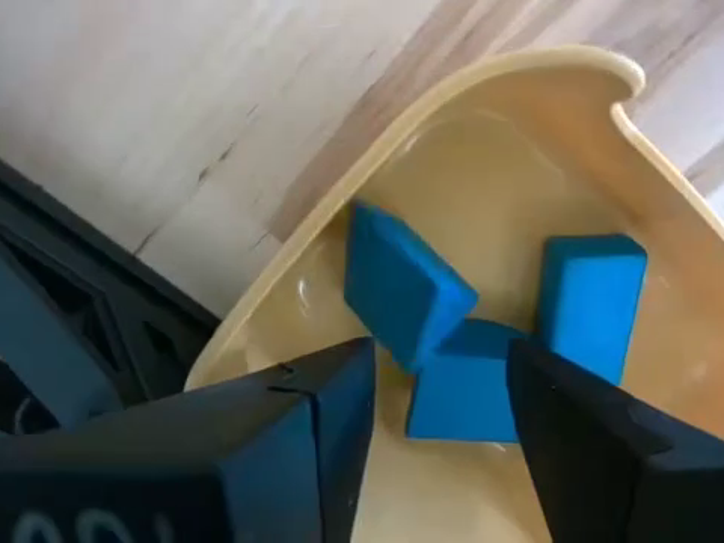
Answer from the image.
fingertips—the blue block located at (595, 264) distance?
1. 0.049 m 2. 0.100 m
1
